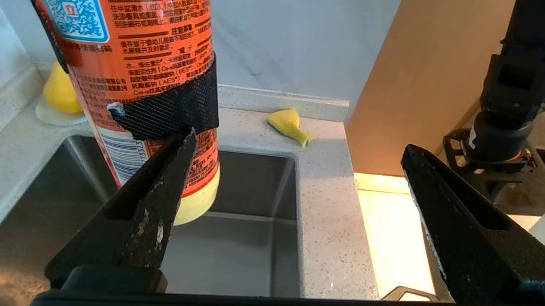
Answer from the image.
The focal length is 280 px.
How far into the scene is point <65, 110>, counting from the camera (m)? Roughly 0.448 m.
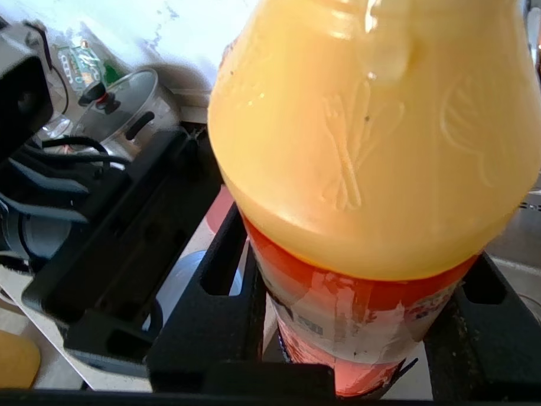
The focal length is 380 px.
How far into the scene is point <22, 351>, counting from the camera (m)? Roughly 2.052 m.
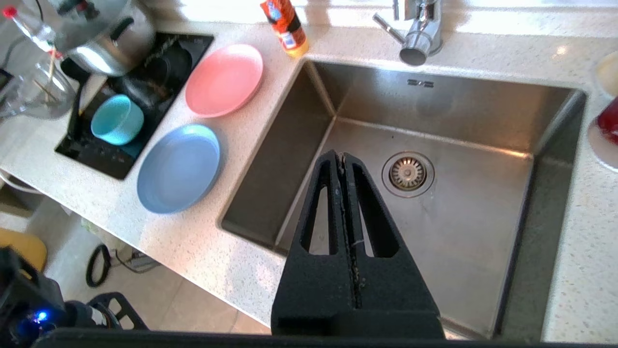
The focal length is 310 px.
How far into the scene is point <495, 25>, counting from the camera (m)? Roughly 0.515 m.
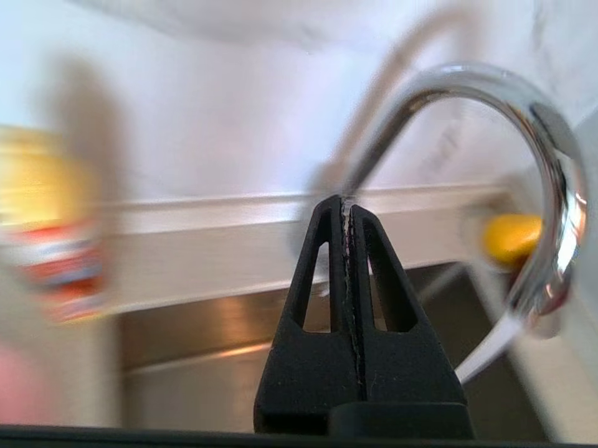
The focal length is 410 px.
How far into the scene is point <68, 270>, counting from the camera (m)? Roughly 0.278 m.
